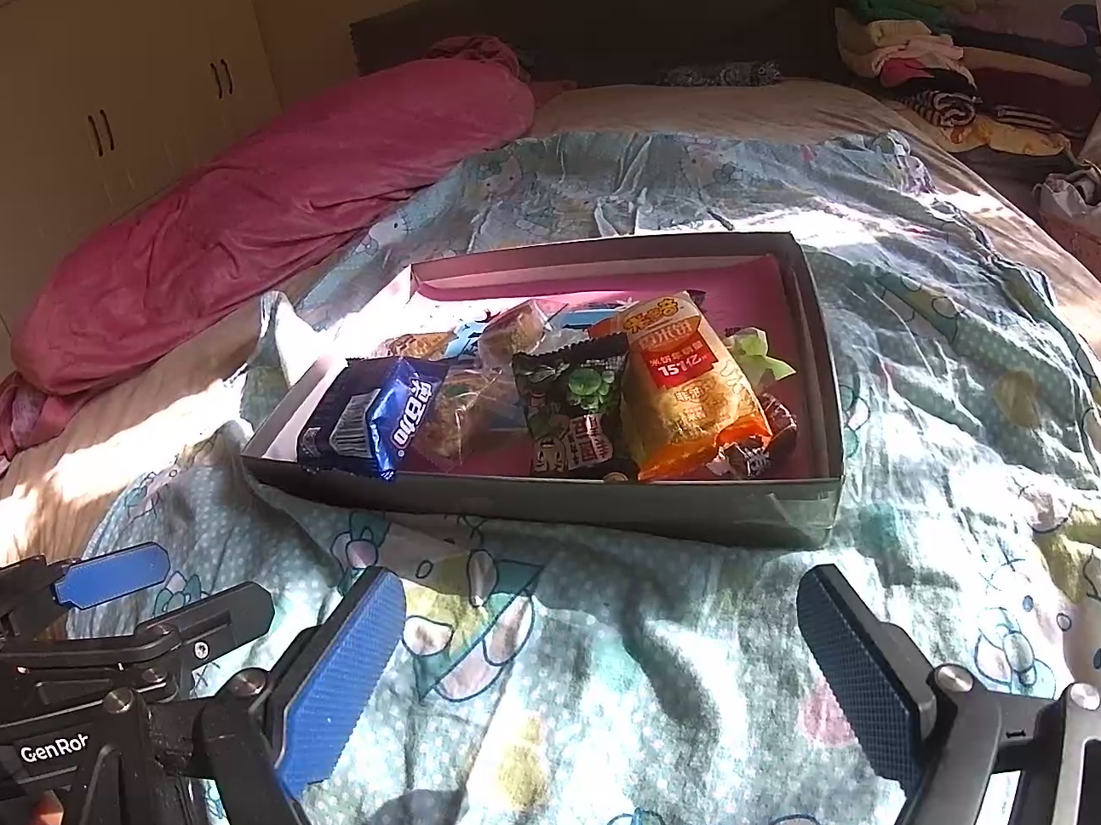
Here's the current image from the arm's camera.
(1) Can I get the width of the orange pack seen at (688, 384)? Reply in plain English.
Solution: I'd say 1.9 inches.
(2) From where the camera stands, is the pink blanket seen at (270, 203) or the dark green pack seen at (576, 408) closer? Reply in plain English.
Solution: Should be the dark green pack.
(3) How far is the blue cookie pack seen at (372, 418) located from the cartoon-print quilt seen at (950, 425)? Reply in plain English.
Solution: Best guess: 10.9 inches.
(4) how far away is the orange pack seen at (688, 384) from the pink blanket seen at (270, 203)
Reply in plain English.
Solution: About 27.4 inches.
